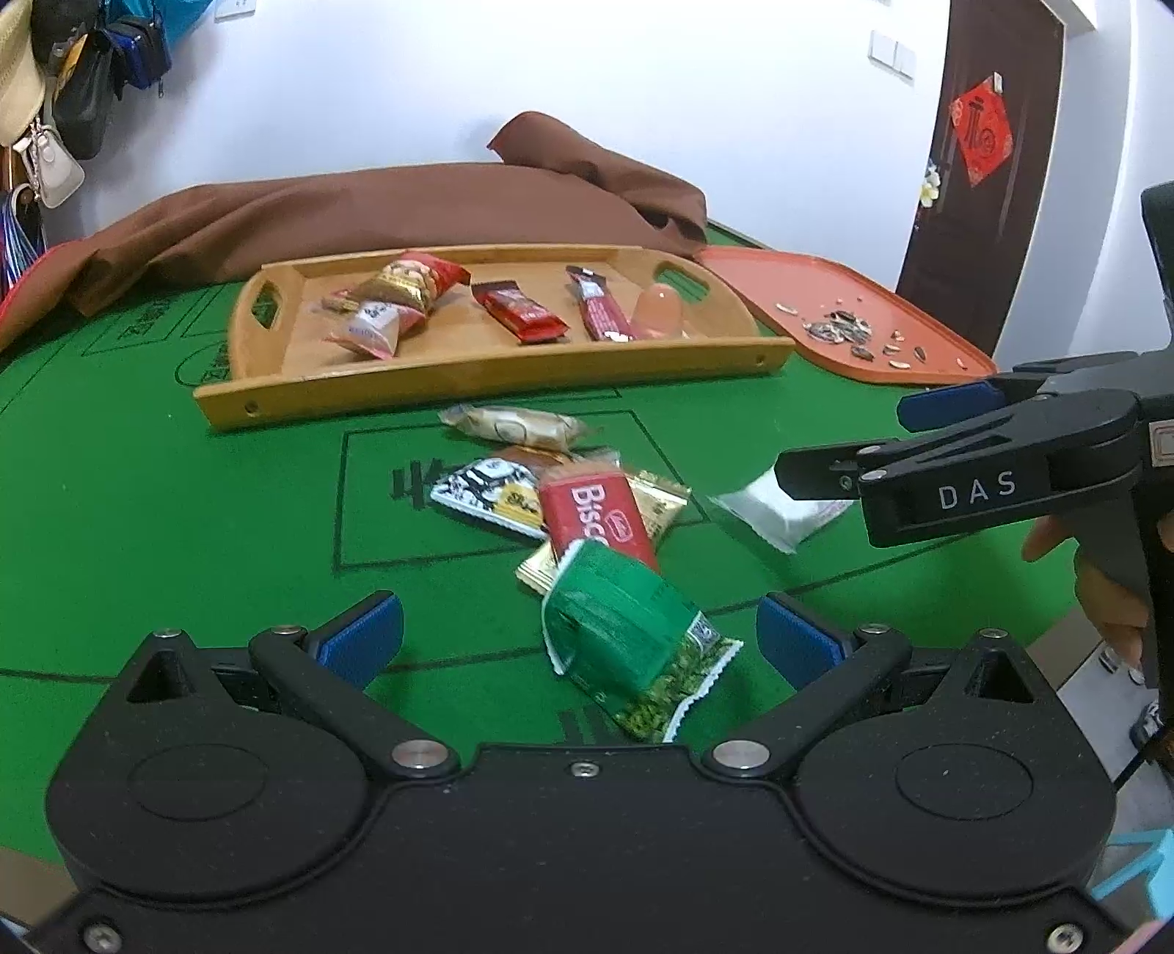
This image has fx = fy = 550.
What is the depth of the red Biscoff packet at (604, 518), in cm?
20.3
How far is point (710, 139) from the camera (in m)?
1.009
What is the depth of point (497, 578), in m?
0.197
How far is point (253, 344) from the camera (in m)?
0.272
